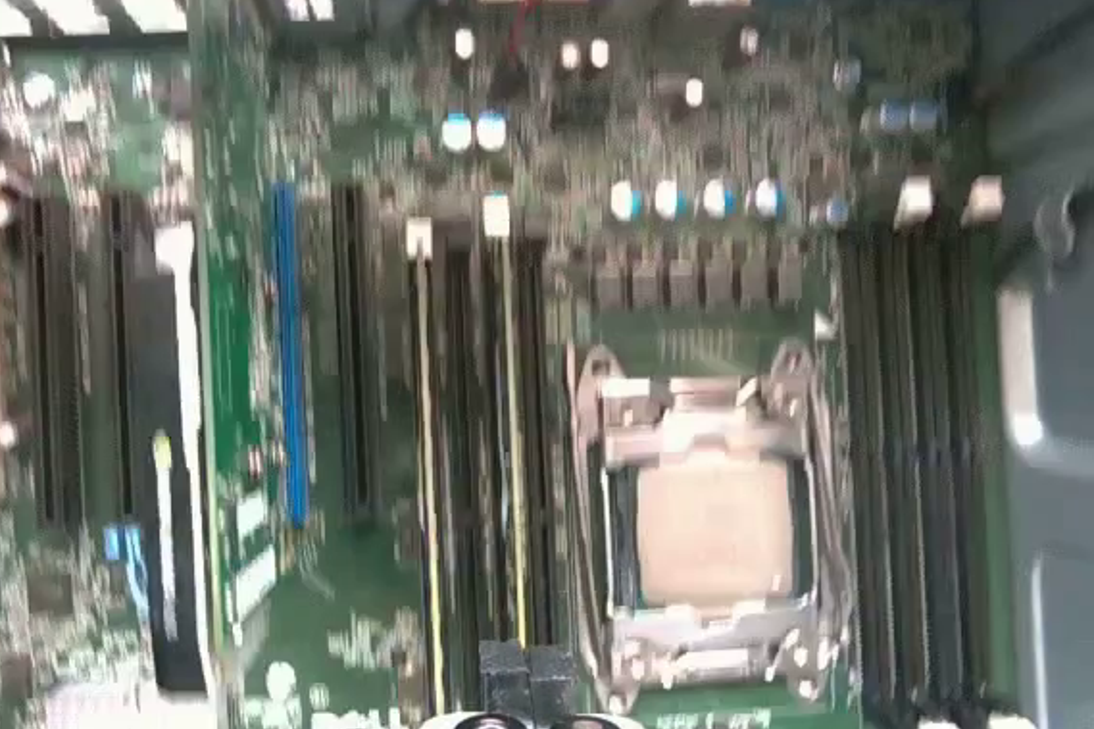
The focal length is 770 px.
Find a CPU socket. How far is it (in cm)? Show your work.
Pixel: (708, 531)
Endpoints: (692, 380), (717, 681)
Size in the image = √((717 − 692)² + (681 − 380)²) = 302 px
Physical size ≈ 8.5 cm
Distance = focal length × physical size / size in the image = 770 × 8.5 / 302 = 21.7 cm
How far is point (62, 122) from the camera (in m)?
0.209
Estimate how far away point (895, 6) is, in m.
0.223
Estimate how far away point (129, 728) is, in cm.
19.8
